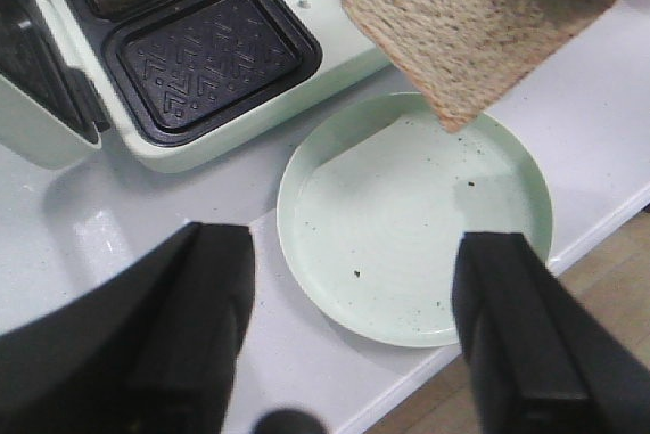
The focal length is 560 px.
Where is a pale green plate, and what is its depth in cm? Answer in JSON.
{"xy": [384, 190], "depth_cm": 40.5}
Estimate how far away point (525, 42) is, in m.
0.267
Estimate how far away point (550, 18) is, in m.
0.262
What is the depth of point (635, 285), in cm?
126.0
